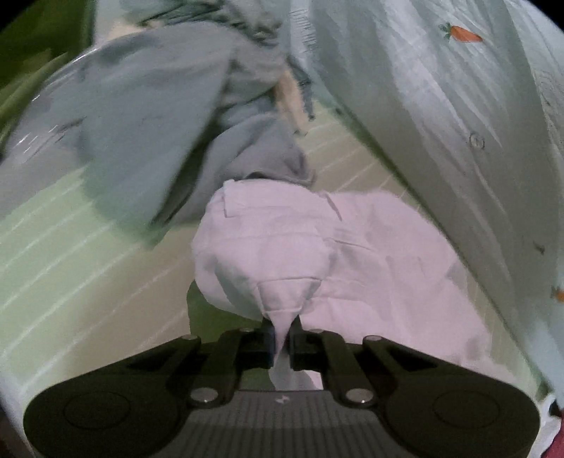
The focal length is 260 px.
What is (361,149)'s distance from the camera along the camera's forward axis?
44.5 centimetres

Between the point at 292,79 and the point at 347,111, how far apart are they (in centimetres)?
16.9

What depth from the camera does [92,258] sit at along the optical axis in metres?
0.188

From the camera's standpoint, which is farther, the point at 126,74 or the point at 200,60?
the point at 200,60

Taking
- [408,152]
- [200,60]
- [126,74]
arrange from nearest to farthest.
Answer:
[126,74], [200,60], [408,152]

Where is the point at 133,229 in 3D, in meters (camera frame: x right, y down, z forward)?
(-0.139, -0.018, 0.217)

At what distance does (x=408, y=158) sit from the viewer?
0.403 metres

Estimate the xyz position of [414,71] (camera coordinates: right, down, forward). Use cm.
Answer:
(21.1, -28.2, 30.4)

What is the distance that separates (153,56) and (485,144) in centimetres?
43.8

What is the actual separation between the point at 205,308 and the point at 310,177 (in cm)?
21.7

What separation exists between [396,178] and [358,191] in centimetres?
13.1

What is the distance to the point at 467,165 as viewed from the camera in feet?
1.066

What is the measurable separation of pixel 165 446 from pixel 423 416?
57 millimetres

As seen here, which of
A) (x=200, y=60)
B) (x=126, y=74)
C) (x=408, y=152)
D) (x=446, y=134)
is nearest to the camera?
(x=126, y=74)

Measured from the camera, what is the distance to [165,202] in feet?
0.661

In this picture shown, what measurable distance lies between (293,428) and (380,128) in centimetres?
48.6

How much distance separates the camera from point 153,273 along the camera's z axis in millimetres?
206

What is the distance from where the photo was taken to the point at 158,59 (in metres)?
0.156

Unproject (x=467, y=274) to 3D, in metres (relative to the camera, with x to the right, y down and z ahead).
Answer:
(0.345, 0.049, 0.393)

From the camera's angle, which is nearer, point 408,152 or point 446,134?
point 446,134

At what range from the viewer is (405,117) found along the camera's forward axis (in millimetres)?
365

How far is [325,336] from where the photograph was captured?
0.093m

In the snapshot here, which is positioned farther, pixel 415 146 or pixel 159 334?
pixel 415 146
